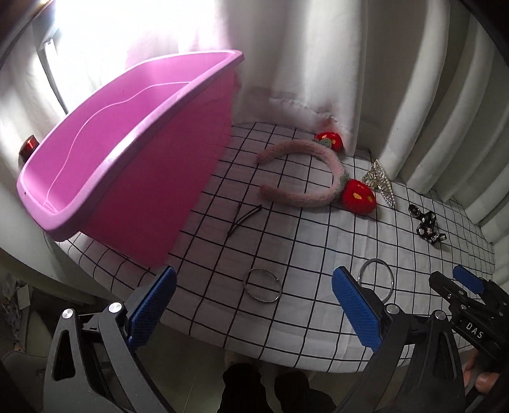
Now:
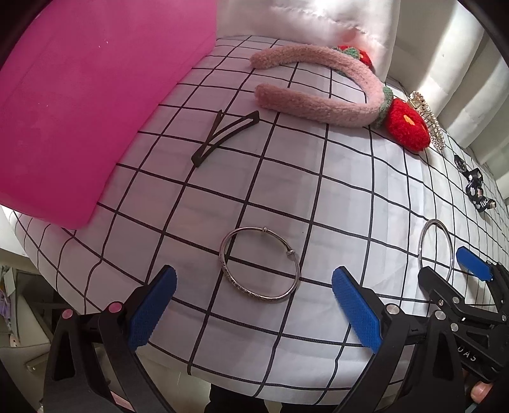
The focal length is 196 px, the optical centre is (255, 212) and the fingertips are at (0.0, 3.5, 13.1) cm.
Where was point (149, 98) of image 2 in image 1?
[195, 186]
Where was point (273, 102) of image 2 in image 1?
[269, 196]
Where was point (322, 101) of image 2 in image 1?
[297, 197]
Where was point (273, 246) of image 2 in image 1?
[269, 277]
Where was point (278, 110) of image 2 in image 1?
[272, 200]
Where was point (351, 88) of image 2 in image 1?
[323, 171]
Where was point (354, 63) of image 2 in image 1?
[326, 152]
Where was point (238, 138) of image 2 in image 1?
[250, 220]
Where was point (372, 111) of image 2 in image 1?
[329, 197]
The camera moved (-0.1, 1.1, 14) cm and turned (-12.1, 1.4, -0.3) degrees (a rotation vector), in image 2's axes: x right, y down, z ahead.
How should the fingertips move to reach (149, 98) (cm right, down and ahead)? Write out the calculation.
In image 1: (195, 186)
Lens distortion: too large to triangulate
Depth ≈ 14.1 cm
Right of the camera ≈ -10.0 cm
Down from the camera ≈ -10.8 cm
Offset = (right, down, depth) - fingertips = (-10.0, -10.8, 14.1) - (0.0, 3.5, 13.1) = (-10.0, -14.3, 1.0) cm
Would closing now pinch that exact spot? no
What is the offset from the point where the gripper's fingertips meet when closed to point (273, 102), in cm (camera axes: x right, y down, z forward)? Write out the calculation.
In image 1: (269, 196)
Lens distortion: too large to triangulate
Depth ≈ 15.4 cm
Right of the camera ≈ 1.6 cm
Down from the camera ≈ -9.9 cm
Offset = (right, down, depth) - fingertips = (1.6, -9.9, 15.4) - (0.0, 3.5, 13.1) = (1.6, -13.4, 2.3) cm
Would closing now pinch that exact spot? no
